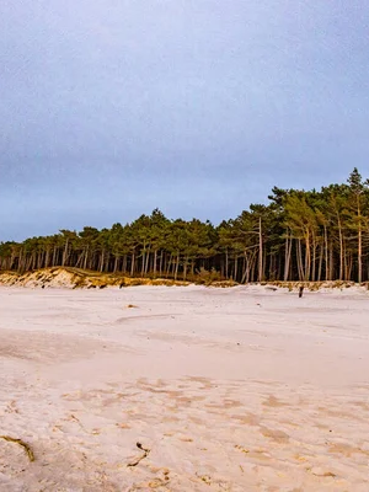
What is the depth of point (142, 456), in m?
3.31
